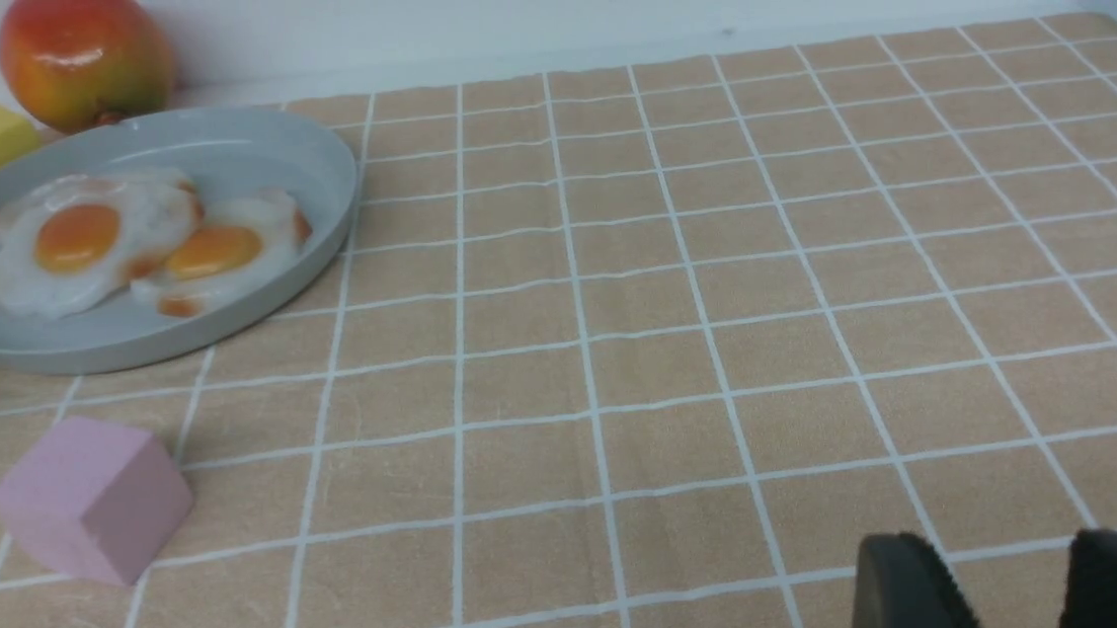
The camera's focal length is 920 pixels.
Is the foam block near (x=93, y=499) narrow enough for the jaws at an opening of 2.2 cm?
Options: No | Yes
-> No
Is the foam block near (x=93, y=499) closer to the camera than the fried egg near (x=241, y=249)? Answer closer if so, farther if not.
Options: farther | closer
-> closer
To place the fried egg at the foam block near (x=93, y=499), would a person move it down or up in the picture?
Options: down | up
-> down
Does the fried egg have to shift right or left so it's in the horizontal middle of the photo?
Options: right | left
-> right
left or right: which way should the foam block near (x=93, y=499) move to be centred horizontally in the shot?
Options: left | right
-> right
